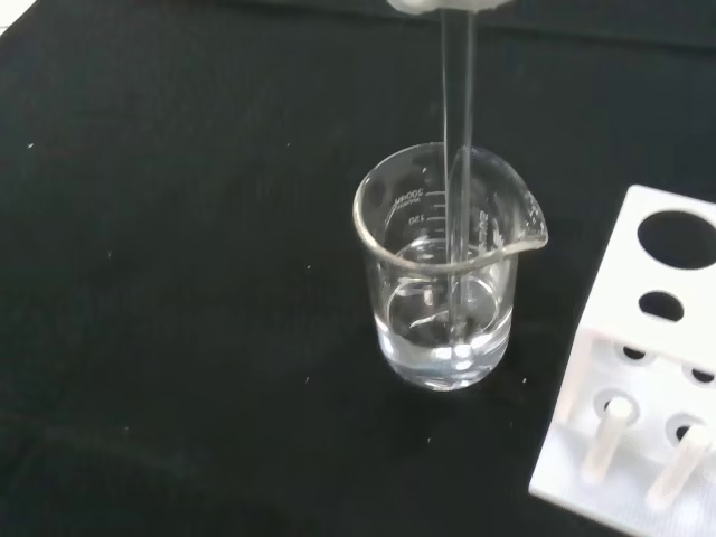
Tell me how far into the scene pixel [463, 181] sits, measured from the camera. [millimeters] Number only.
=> 295
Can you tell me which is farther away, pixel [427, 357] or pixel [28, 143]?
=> pixel [28, 143]
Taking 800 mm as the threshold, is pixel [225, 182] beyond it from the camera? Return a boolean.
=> false
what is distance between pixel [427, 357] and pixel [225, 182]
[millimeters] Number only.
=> 190
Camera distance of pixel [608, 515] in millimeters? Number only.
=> 283
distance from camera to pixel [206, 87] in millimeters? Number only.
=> 484
